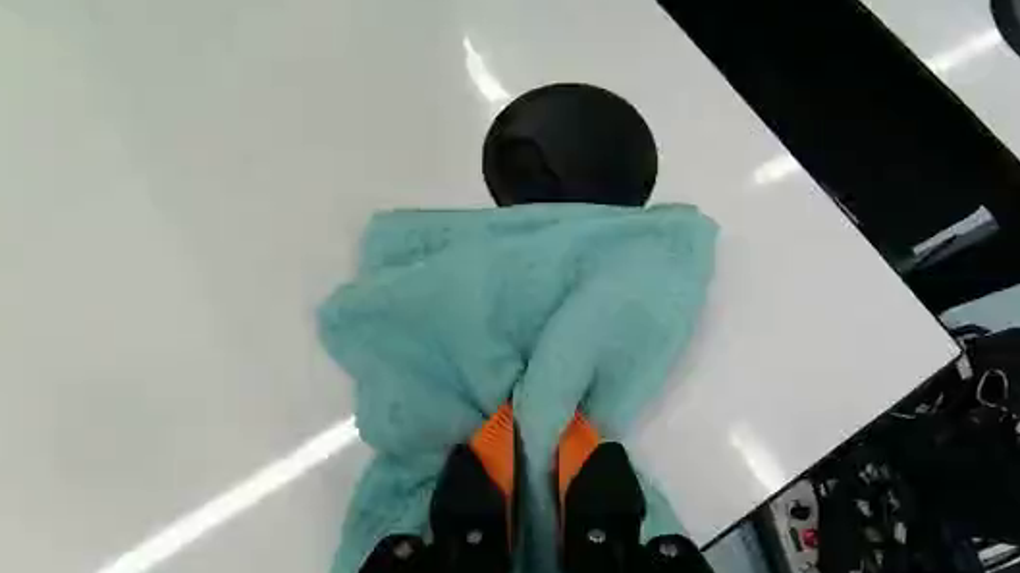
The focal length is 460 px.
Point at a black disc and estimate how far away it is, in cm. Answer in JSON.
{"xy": [565, 141], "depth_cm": 23.3}
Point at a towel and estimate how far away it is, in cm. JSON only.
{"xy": [558, 307], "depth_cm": 18.3}
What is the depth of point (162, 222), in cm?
22.6
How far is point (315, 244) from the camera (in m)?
0.224
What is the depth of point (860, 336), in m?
0.212
